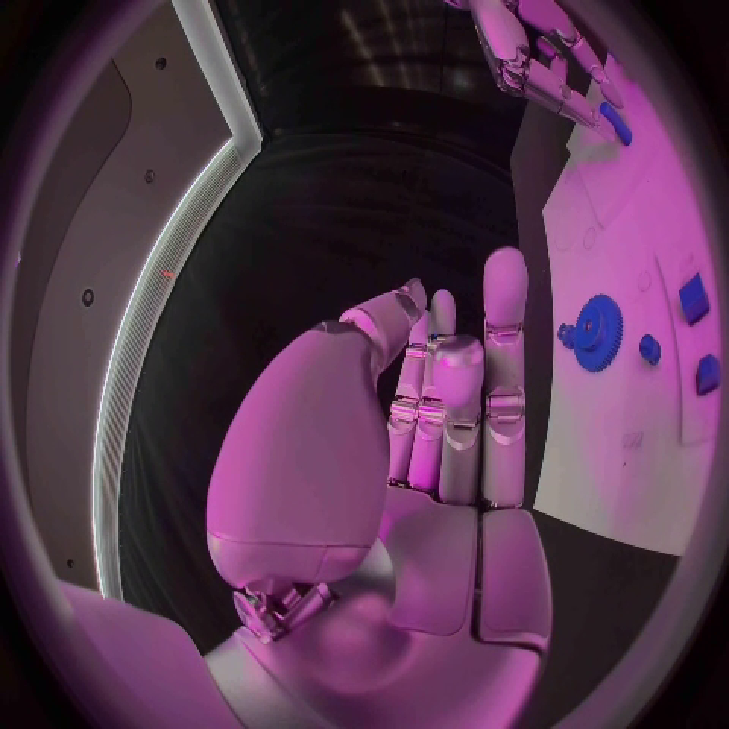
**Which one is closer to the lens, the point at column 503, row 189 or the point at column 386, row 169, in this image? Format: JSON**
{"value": "point at column 503, row 189"}

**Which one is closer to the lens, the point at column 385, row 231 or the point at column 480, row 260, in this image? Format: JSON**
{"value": "point at column 480, row 260"}

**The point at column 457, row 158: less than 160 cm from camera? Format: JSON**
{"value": true}

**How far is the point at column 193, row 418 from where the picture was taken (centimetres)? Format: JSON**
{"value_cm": 69.1}

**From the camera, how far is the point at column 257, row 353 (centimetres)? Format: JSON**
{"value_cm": 67.6}

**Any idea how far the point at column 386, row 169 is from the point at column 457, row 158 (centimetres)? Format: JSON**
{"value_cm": 33.0}

